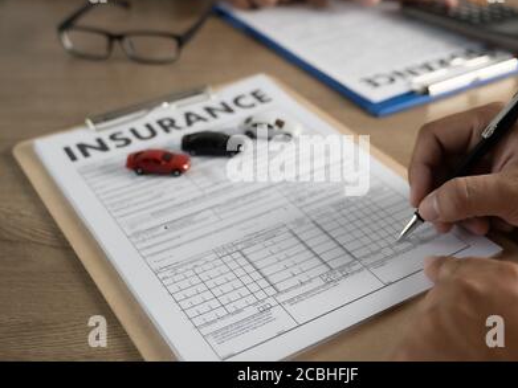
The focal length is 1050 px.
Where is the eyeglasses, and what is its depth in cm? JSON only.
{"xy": [126, 40], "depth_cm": 103.2}
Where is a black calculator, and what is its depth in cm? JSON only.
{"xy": [498, 25], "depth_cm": 99.7}
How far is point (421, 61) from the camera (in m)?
0.976
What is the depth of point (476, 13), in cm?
104.0
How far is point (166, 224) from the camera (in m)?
0.773
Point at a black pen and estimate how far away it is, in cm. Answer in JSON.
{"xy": [489, 138], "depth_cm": 75.8}
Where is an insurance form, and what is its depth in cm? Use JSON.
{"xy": [245, 235], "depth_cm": 76.0}
